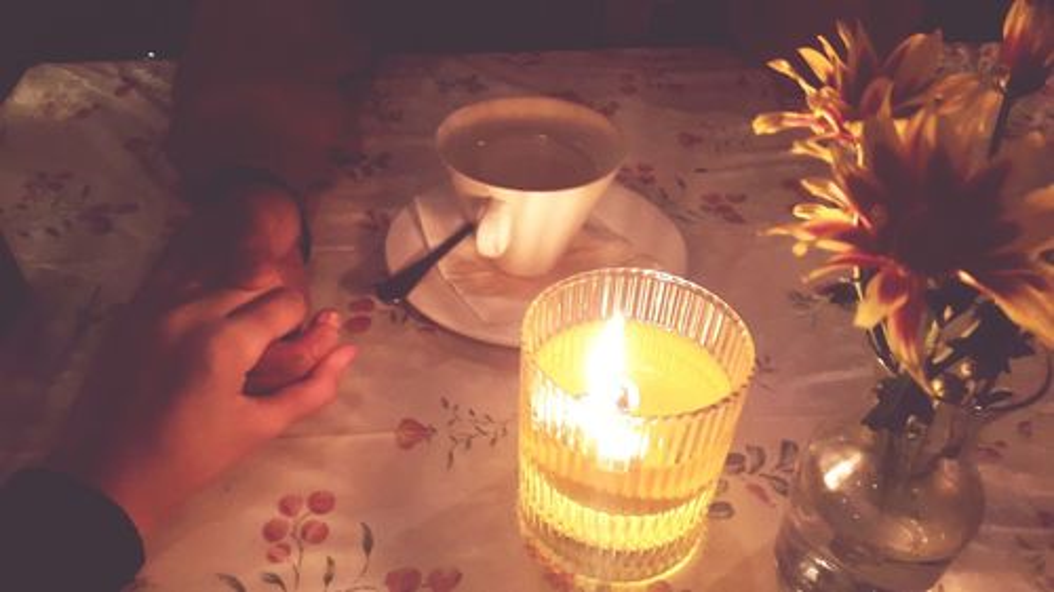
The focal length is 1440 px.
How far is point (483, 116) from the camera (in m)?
0.658
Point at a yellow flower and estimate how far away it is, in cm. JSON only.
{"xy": [856, 85], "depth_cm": 50.0}
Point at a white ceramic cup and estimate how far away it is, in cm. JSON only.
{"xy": [530, 175], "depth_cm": 64.5}
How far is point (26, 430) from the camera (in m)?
0.564
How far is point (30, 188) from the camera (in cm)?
68.4
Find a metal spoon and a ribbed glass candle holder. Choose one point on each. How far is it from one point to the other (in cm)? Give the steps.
Metal spoon: pixel (420, 268), depth ≈ 64.1 cm
Ribbed glass candle holder: pixel (633, 435), depth ≈ 48.8 cm
Difference in the image plane ≈ 10.3 cm
Depth difference = 64.1 - 48.8 = 15.3 cm
Total distance = √(difference in the image plane² + depth difference²) = √(10.3² + 15.3²) = 18.4 cm
